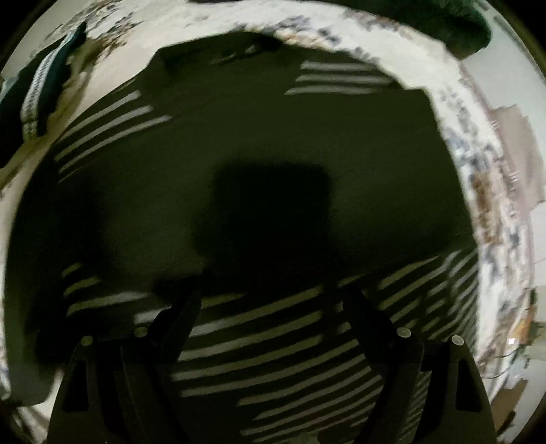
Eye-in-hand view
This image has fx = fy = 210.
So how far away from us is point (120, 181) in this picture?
roughly 9.8 cm

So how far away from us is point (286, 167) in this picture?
roughly 11.1 cm

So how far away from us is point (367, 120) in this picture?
roughly 12.3 cm

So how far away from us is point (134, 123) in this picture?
roughly 10.1 cm

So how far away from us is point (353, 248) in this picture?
roughly 11.1 cm

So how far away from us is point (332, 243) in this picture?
roughly 10.9 cm

